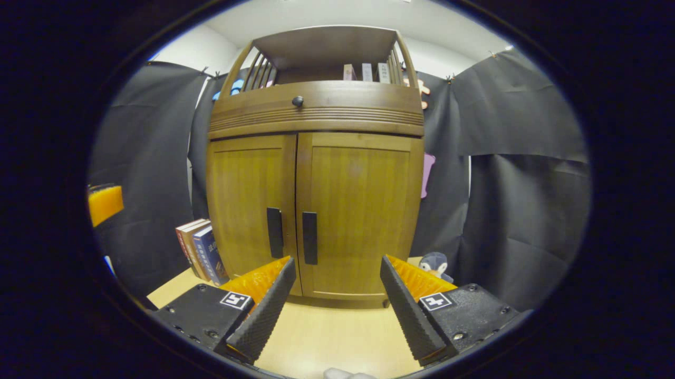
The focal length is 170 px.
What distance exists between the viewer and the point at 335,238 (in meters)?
0.376

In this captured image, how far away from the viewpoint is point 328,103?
0.322 meters

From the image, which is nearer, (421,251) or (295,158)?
(295,158)

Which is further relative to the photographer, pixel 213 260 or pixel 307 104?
pixel 213 260

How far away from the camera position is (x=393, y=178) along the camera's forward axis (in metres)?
0.342

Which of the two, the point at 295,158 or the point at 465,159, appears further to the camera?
the point at 465,159

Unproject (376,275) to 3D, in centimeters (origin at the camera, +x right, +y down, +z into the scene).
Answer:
(10.1, 24.7, 39.5)

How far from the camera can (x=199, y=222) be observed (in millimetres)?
463

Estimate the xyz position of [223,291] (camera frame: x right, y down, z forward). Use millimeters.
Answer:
(-70, 67, 67)

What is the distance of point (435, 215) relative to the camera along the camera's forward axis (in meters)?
0.935

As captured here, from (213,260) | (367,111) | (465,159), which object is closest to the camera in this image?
(367,111)

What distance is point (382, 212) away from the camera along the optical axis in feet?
1.171

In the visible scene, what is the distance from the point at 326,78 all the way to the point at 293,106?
1.781 feet

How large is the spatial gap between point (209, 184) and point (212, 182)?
0.013m

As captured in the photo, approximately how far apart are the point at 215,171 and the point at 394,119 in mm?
466

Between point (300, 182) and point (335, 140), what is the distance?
0.125 m

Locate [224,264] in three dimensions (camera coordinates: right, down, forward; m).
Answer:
(-0.379, 0.265, 0.414)

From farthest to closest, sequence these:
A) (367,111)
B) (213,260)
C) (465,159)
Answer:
1. (465,159)
2. (213,260)
3. (367,111)

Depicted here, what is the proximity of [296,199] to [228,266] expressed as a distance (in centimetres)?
37.5

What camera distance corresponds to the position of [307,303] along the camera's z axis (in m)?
0.478

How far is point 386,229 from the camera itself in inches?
14.35

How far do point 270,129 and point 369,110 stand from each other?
0.741 ft

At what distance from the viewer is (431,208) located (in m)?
0.931
